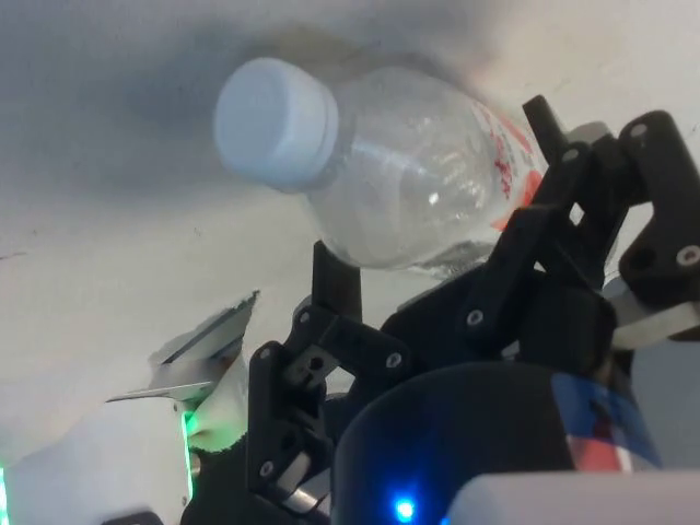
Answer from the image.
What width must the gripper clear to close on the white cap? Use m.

0.033

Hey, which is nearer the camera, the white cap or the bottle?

white cap

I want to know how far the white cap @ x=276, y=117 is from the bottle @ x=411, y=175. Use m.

0.048

